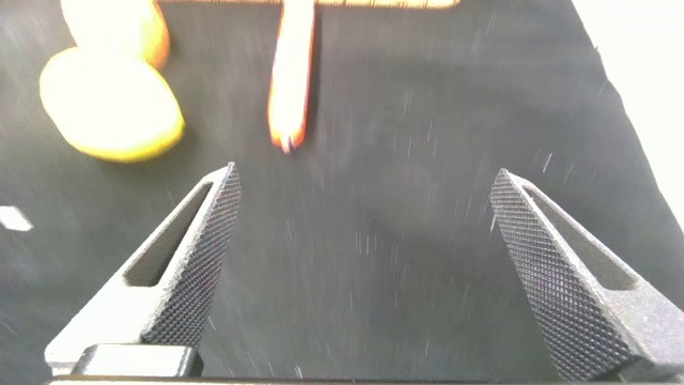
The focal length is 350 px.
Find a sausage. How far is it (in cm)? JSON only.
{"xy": [291, 74], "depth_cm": 28.6}
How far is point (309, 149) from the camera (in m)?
0.269
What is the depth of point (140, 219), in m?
0.243
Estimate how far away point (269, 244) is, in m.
0.236
